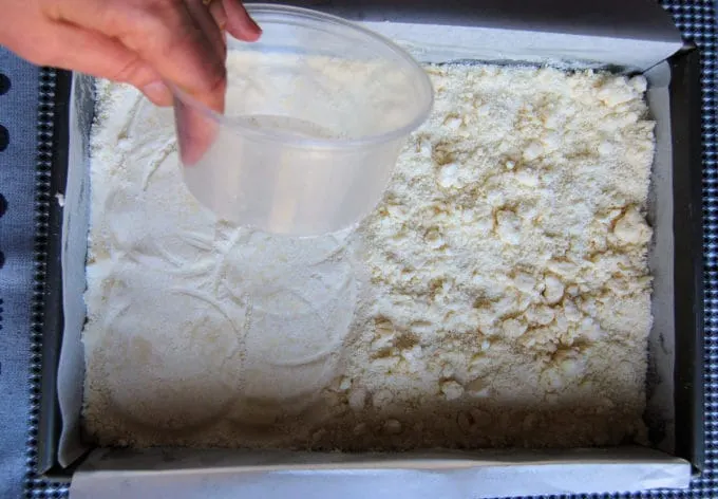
Give me a length estimate for the crumbly shortbread dough. (Unit: centimetres)
31.5 centimeters
what depth is the crumbly shortbread dough at
(Unit: centimetres)
57.9 centimeters
